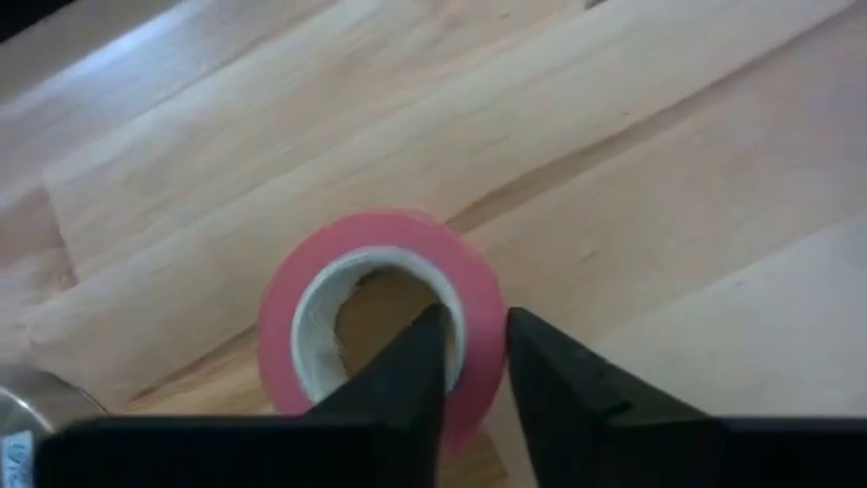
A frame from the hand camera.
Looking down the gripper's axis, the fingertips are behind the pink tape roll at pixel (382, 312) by 0.7 in.
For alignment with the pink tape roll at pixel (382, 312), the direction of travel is left.
